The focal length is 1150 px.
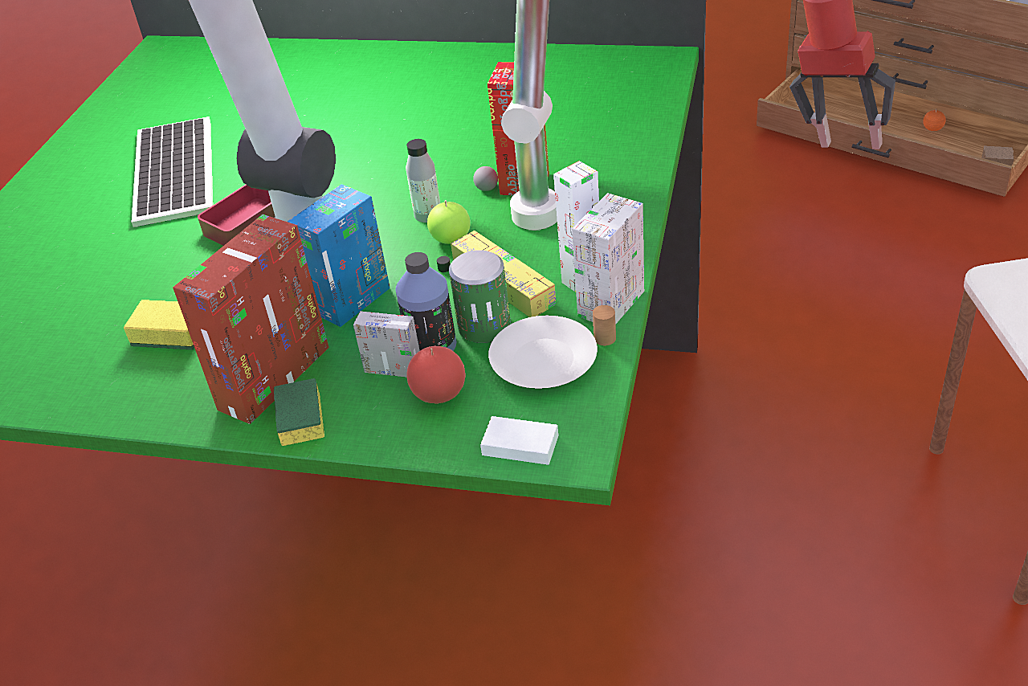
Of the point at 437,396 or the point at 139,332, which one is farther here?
the point at 139,332

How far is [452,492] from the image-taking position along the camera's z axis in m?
2.408

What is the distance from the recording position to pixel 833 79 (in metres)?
3.407

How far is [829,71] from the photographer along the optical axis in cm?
144.6

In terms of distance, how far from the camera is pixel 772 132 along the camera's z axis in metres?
3.342

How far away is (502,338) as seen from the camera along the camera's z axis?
1556 mm

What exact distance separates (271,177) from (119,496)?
113.2cm

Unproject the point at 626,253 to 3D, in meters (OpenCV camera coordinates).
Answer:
(0.150, -0.120, 1.535)

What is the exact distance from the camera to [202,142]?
2018 millimetres

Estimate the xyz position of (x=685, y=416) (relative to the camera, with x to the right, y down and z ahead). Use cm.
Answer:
(37.6, 16.1, 251.5)

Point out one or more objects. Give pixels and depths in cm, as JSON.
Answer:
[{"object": "cap", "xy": [443, 263], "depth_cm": 169.3}, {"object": "box", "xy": [609, 256], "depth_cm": 149.4}]

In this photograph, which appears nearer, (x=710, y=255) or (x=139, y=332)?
(x=139, y=332)

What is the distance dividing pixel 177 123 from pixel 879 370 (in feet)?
5.176

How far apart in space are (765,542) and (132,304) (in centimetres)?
126.6

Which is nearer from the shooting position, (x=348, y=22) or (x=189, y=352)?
(x=189, y=352)

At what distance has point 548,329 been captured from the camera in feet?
5.150

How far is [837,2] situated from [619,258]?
413 millimetres

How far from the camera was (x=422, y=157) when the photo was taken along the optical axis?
5.704 feet
